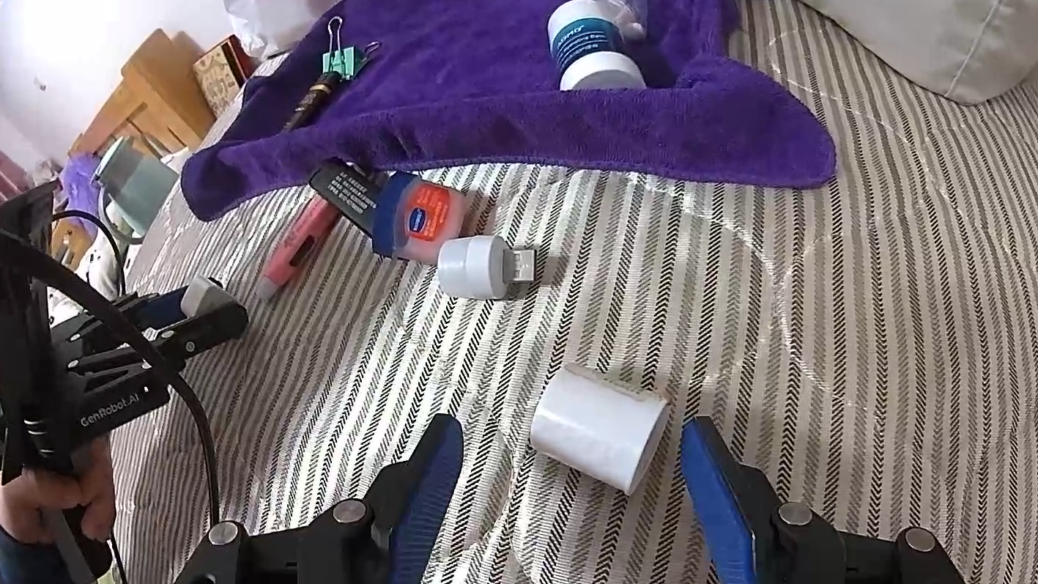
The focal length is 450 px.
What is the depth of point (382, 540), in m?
0.065
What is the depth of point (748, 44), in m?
0.208
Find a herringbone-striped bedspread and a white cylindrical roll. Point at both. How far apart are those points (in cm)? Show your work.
Herringbone-striped bedspread: at (923, 337), depth ≈ 12.3 cm
White cylindrical roll: at (593, 423), depth ≈ 11.3 cm
Offset across the image ≈ 11.9 cm
Depth offset = 12.3 − 11.3 = 1.0 cm
Straight-line distance = √(offset across the image² + depth offset²) = √(11.9² + 1.0²) = 11.9 cm
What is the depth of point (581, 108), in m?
0.155
